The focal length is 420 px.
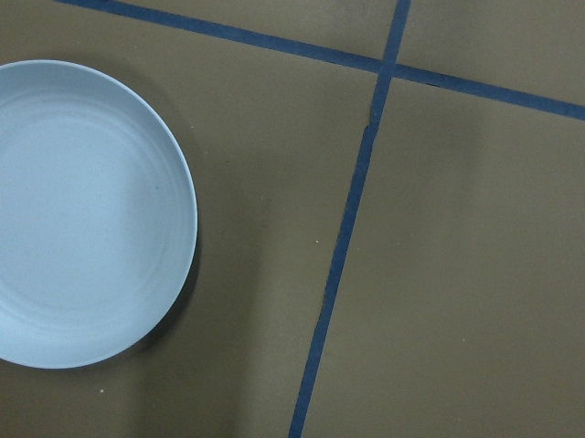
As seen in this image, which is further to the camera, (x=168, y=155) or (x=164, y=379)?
(x=164, y=379)

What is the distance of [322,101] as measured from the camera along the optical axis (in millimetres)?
322

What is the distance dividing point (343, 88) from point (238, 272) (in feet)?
0.538

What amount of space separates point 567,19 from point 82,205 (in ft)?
1.287

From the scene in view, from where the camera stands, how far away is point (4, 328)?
32.7cm

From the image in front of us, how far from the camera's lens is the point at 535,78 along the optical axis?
0.315 meters

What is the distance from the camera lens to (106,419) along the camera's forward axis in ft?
1.130

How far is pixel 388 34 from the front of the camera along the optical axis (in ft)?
1.040

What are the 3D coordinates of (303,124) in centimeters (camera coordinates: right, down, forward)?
(0.8, -7.1, 32.3)

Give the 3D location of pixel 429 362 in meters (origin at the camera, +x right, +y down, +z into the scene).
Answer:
(0.106, 0.114, 0.331)

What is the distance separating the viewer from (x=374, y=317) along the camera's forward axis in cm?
33.1

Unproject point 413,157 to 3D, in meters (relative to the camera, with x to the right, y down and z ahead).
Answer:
(0.091, -0.046, 0.322)

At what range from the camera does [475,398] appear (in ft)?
1.086

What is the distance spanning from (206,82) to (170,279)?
0.153 meters

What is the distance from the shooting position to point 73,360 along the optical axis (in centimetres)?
32.0

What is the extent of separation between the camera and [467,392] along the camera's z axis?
1.086 ft

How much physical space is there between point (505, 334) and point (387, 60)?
229 millimetres

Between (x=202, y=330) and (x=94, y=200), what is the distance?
13.3 centimetres

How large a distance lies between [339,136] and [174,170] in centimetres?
12.7
